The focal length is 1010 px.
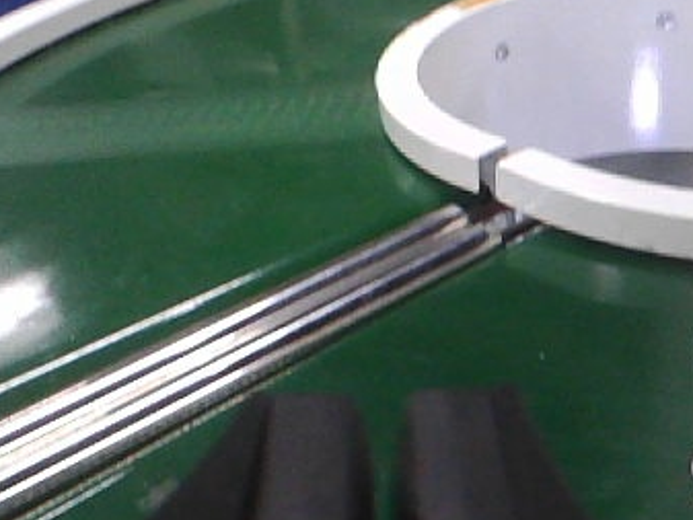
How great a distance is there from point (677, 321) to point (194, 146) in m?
0.499

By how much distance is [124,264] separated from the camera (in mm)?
780

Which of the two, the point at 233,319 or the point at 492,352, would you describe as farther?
the point at 233,319

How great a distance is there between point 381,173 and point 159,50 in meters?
0.477

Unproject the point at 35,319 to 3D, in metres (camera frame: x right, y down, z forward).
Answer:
(-0.217, 0.041, 0.726)

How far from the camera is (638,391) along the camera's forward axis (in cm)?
58.1

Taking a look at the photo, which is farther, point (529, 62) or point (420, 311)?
point (529, 62)

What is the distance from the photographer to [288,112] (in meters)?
0.999

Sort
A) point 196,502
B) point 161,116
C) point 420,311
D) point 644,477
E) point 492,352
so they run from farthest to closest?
point 161,116
point 420,311
point 492,352
point 644,477
point 196,502

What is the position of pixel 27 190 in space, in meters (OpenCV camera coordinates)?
(-0.282, -0.062, 0.913)

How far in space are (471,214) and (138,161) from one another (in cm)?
33.7

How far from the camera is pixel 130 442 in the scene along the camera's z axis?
60.5 cm

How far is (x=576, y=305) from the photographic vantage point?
66.0cm

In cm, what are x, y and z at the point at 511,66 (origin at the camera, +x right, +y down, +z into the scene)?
(18.6, -21.9, 113.8)

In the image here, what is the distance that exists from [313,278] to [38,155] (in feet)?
1.251

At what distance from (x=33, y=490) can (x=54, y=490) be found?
12 mm

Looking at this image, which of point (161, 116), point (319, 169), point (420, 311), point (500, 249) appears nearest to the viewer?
point (420, 311)

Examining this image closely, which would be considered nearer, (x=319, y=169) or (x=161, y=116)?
(x=319, y=169)

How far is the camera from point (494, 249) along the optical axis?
0.739m

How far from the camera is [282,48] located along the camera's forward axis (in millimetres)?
1165

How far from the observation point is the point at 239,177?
88.5 cm

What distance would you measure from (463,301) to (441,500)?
0.595 meters

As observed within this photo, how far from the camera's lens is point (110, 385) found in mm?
655
